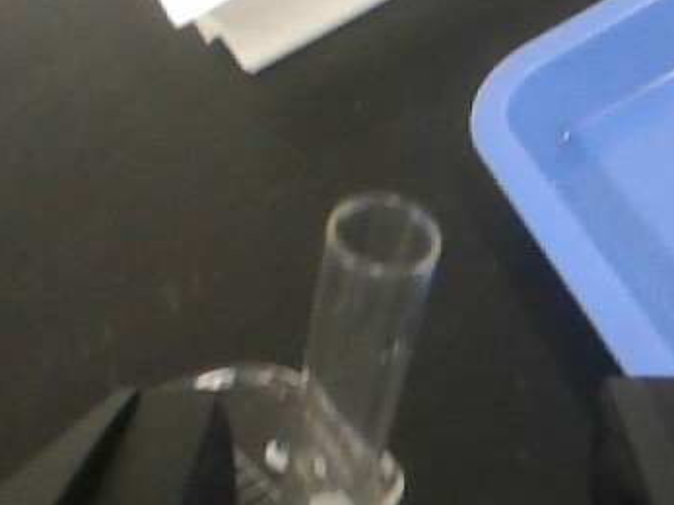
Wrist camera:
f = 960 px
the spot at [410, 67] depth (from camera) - 41.5 cm
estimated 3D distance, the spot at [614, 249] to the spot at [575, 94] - 6.6 cm
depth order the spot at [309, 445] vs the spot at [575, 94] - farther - The spot at [575, 94]
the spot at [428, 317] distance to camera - 32.5 cm
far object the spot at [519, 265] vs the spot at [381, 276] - The spot at [519, 265]
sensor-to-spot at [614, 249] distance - 30.8 cm
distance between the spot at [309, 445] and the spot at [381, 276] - 5.1 cm
